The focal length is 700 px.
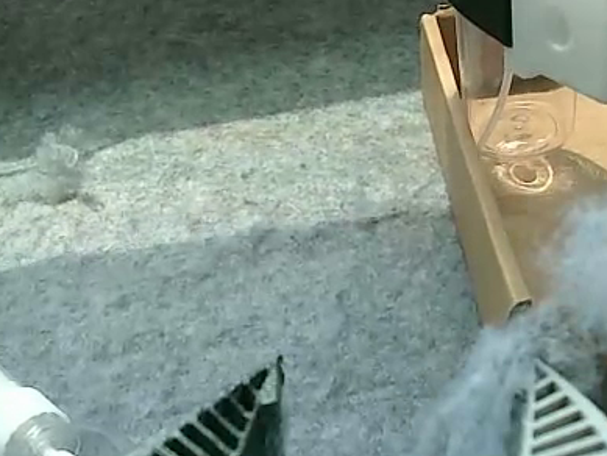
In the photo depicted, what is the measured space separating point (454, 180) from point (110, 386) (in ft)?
0.49

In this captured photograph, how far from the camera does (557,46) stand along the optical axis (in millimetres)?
184

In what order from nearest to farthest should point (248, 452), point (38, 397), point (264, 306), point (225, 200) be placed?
point (248, 452) < point (38, 397) < point (264, 306) < point (225, 200)

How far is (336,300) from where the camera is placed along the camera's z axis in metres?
0.26

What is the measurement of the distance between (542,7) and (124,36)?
0.26 meters

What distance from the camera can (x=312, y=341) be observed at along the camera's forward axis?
0.25 meters

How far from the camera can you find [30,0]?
16.35 inches

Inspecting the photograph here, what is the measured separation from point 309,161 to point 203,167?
47 mm

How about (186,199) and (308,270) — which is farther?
(186,199)

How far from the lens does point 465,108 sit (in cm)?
26.7

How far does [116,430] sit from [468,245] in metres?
0.14

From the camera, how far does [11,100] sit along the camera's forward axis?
35.7 centimetres

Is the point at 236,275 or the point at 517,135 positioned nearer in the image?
the point at 236,275

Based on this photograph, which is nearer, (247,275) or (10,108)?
(247,275)

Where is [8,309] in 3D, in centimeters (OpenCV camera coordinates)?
(-11.4, 3.2, 27.1)

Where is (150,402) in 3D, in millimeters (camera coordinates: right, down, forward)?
(-53, 60, 239)

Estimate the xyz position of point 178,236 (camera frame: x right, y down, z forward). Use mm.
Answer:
(-51, 4, 288)

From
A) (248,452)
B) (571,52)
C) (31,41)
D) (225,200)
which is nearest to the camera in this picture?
(248,452)

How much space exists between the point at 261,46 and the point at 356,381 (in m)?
0.20

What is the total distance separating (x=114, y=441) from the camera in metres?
0.23

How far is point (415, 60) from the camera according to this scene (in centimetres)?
35.0

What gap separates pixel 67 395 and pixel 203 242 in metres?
0.08

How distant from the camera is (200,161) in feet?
1.04
